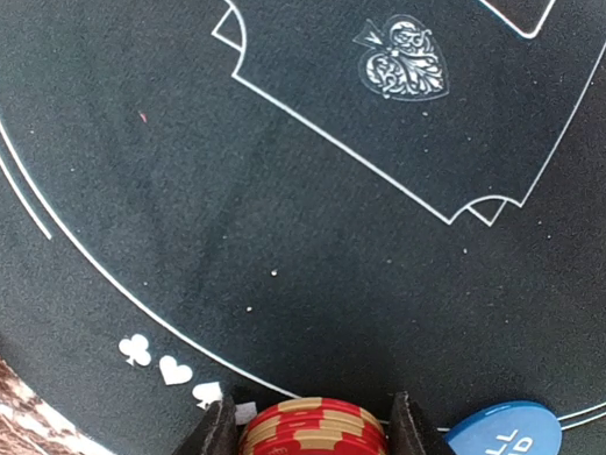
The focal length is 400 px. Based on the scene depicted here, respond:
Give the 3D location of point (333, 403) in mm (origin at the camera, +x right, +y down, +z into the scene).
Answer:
(7, 42, 89)

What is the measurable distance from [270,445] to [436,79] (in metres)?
0.090

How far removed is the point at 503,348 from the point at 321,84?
0.266 ft

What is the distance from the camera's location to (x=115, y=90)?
0.080 meters

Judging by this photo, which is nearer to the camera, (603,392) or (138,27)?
(138,27)

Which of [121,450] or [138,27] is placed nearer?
[138,27]

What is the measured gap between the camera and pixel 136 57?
79mm

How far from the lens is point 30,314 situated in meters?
0.090

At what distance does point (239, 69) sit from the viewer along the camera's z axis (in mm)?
80

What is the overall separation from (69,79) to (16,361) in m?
0.081

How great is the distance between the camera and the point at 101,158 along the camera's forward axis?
0.083 metres

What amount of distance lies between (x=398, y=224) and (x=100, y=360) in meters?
0.083

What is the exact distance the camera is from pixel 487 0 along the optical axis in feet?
0.255

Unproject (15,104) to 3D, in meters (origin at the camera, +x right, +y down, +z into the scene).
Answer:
(-0.073, -0.031, 0.080)

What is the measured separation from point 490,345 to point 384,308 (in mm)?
32

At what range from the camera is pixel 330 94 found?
0.268ft

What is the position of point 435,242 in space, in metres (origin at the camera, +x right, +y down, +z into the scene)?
(0.030, 0.004, 0.088)

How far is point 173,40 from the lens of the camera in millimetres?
79

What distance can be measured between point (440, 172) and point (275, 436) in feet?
0.230

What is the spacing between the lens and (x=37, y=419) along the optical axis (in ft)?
0.325
